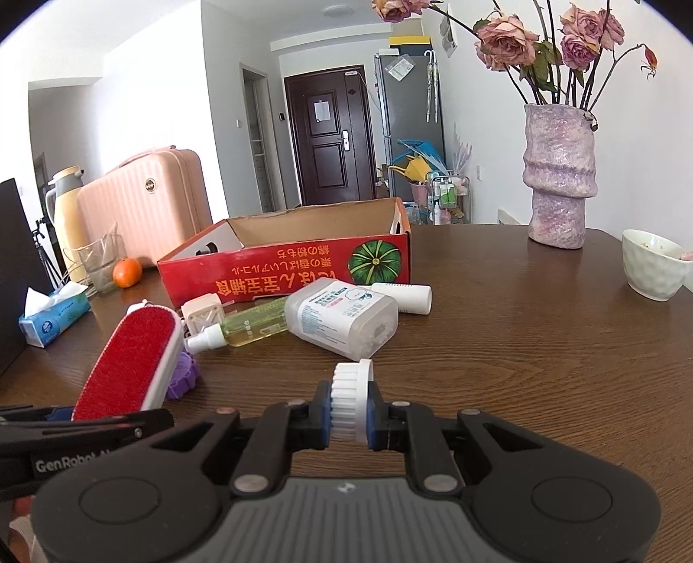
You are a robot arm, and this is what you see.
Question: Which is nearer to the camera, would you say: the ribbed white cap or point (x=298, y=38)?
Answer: The ribbed white cap.

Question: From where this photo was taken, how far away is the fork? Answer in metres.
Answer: I can't spot any fork.

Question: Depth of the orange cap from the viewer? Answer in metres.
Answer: There isn't an orange cap in this view.

